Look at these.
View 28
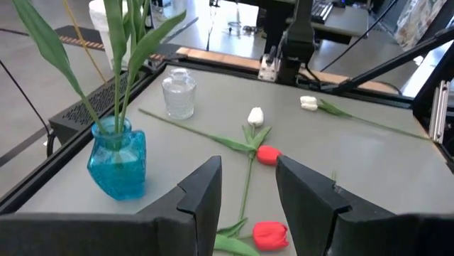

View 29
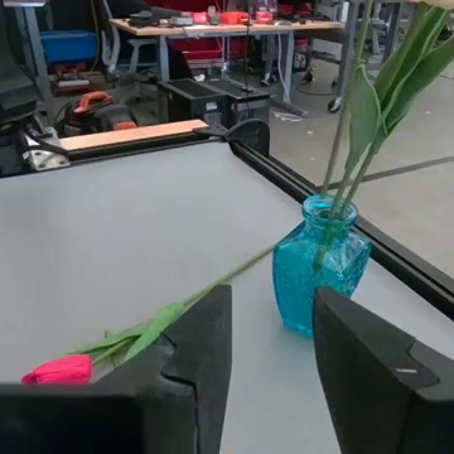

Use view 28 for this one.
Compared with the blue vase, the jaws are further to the right in the image.
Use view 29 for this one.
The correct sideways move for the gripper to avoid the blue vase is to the left.
